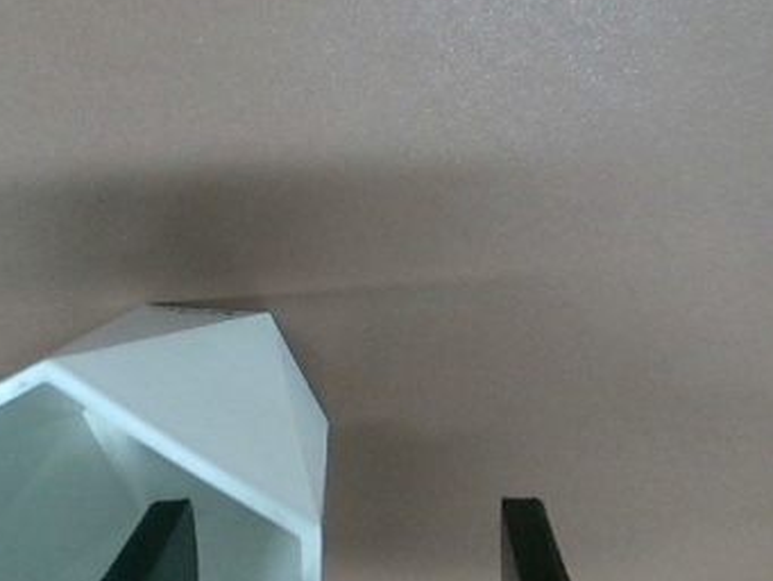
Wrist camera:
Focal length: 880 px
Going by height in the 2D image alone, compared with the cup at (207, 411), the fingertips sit lower.
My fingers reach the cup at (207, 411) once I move 2.3 cm left, 2.8 cm up and 0.9 cm back.
